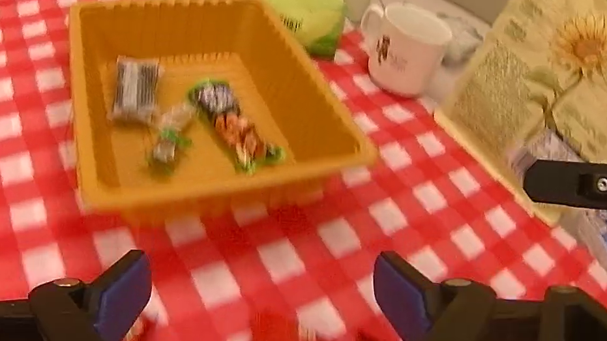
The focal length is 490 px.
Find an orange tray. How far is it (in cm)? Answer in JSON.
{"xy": [223, 38], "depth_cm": 53.6}
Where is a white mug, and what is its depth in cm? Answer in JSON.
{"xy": [405, 38], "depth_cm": 50.2}
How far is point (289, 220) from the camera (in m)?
0.39
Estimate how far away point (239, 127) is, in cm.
42.1
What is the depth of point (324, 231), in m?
0.39
